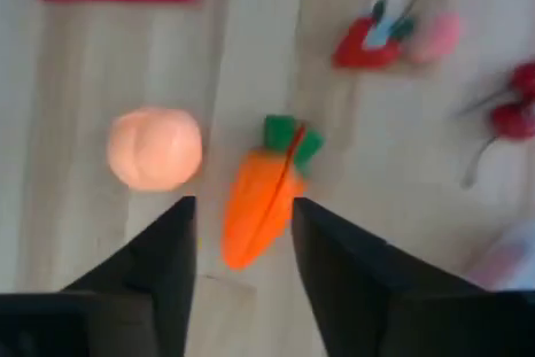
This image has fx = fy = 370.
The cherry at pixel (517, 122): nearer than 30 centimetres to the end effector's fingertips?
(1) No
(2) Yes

(2)

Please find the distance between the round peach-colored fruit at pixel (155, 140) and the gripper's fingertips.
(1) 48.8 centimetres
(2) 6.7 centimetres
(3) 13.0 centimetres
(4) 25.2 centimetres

(3)

